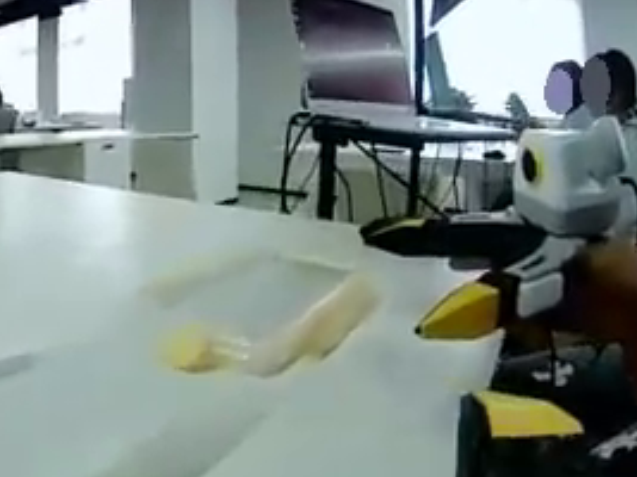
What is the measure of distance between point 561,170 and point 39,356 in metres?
0.358

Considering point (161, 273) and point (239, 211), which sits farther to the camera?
point (239, 211)

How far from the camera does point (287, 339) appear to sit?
13.11 inches

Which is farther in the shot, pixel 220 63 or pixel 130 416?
pixel 220 63

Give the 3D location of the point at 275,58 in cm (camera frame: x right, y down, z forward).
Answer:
(-39.5, -186.0, 501.2)

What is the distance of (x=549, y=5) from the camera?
391.0cm

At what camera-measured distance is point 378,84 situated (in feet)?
3.151

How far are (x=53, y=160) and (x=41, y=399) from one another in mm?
3120

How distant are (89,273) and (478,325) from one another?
13.96 inches

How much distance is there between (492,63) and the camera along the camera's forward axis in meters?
4.255

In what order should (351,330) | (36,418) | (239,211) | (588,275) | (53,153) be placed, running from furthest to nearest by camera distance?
(53,153)
(239,211)
(351,330)
(588,275)
(36,418)

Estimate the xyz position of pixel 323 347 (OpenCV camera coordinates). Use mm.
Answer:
(6, 72, 336)

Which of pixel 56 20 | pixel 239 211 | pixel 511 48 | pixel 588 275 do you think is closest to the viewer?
pixel 588 275

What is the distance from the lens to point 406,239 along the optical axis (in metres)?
0.404

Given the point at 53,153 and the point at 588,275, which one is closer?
the point at 588,275

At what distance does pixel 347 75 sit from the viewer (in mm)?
890

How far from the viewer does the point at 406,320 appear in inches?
15.62

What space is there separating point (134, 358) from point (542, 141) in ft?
1.000

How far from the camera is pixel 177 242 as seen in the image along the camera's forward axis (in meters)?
0.588

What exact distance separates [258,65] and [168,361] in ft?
16.975

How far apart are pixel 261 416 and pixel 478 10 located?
186.74 inches

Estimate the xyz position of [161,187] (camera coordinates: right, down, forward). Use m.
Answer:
(-1.427, -0.463, 4.402)

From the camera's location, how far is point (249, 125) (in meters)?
5.269
